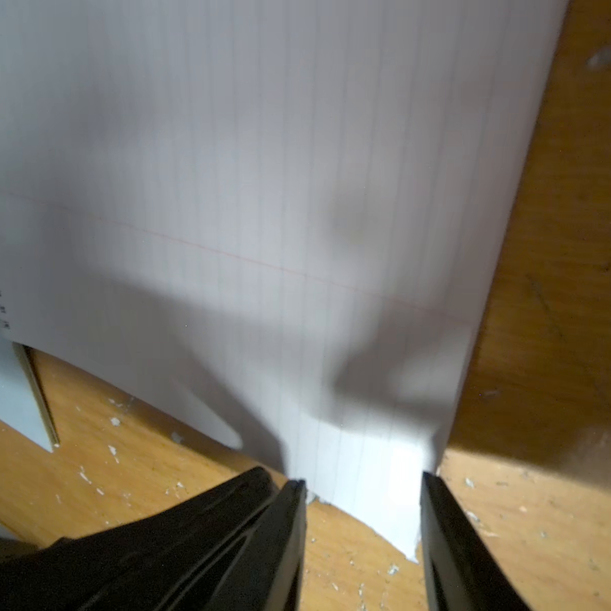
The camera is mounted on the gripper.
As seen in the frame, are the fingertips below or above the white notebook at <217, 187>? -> below
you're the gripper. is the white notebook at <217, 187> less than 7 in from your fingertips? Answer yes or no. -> yes
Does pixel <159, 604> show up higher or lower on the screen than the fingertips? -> lower
